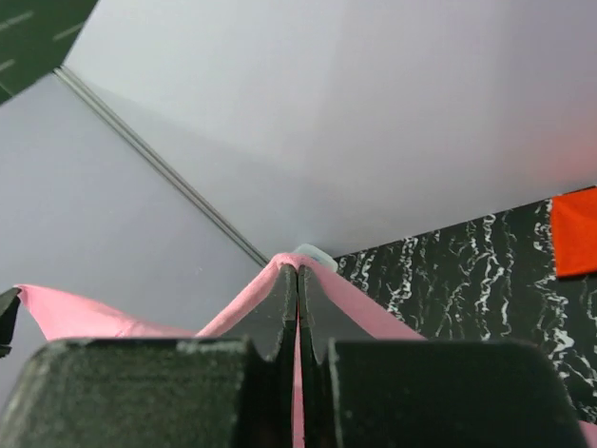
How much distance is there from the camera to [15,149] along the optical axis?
90.6 centimetres

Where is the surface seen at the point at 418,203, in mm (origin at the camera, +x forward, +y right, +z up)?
(951, 308, 54)

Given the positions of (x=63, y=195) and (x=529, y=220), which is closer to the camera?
(x=529, y=220)

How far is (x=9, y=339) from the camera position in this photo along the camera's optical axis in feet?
1.733

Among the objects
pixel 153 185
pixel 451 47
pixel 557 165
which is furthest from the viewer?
pixel 153 185

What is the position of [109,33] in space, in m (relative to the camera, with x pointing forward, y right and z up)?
(0.884, -0.449, 0.453)

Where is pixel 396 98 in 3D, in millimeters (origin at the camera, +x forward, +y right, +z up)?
(774, 205, 262)

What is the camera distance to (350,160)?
926mm

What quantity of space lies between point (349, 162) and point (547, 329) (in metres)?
0.542

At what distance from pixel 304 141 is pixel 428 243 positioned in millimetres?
419

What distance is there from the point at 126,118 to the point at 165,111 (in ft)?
0.494

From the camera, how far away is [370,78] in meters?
0.762

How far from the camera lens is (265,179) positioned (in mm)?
1068

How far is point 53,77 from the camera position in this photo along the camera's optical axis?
3.320ft

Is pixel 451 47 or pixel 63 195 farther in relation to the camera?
pixel 63 195

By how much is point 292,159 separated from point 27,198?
656 millimetres

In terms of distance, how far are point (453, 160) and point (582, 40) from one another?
0.992 feet

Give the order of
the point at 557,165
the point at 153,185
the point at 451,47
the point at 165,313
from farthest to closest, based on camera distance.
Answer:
the point at 153,185, the point at 165,313, the point at 557,165, the point at 451,47

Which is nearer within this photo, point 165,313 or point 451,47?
point 451,47

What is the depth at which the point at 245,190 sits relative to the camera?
3.702 ft

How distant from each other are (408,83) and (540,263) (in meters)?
0.444

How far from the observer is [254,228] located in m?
1.252

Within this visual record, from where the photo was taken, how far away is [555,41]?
614 millimetres
